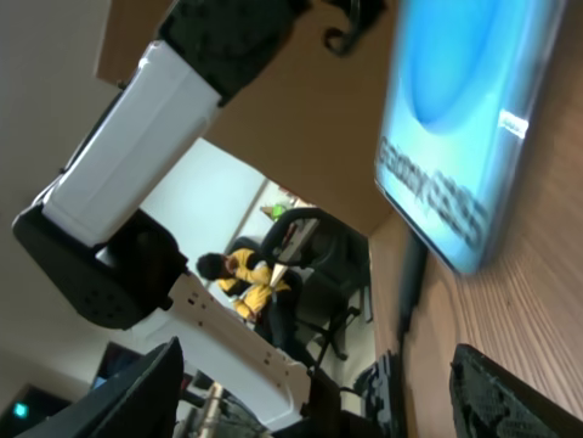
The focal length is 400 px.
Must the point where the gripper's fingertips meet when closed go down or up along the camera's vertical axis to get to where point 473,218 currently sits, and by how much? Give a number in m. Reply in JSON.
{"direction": "up", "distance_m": 0.035}

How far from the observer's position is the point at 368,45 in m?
0.72

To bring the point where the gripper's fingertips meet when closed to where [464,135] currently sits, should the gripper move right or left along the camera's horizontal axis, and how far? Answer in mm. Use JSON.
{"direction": "right", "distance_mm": 28}

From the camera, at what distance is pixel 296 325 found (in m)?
2.55

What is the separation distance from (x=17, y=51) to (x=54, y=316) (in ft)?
6.12

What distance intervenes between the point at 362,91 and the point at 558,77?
13.06 inches

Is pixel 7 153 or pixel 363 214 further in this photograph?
pixel 7 153

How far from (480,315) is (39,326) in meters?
3.45

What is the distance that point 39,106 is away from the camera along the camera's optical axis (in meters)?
2.46

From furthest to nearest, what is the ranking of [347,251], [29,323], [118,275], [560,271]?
1. [29,323]
2. [347,251]
3. [560,271]
4. [118,275]

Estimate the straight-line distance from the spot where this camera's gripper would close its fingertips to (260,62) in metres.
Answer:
0.21

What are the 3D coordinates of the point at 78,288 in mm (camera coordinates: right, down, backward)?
(-174, 57, -334)

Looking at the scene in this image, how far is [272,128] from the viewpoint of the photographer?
0.81 metres

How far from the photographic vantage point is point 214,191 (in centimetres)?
241.4

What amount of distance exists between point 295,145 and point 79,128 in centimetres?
215.7

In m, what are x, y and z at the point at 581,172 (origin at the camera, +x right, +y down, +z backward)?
(0.328, -0.053, -0.421)

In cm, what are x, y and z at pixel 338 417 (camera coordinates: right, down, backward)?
(5.5, 22.9, -45.0)

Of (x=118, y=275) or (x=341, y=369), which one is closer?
(x=118, y=275)

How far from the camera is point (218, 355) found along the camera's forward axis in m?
0.39

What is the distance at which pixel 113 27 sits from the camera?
68.4 cm

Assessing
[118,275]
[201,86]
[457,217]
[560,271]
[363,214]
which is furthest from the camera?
[363,214]

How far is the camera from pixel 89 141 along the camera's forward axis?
290 mm

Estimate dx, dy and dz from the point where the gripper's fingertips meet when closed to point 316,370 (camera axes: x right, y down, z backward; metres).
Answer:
(0.025, 0.151, -0.388)

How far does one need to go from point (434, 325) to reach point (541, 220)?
20.0 cm

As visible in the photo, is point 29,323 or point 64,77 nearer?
point 64,77

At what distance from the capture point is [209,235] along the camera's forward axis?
100.43 inches

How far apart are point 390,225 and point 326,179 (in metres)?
0.17
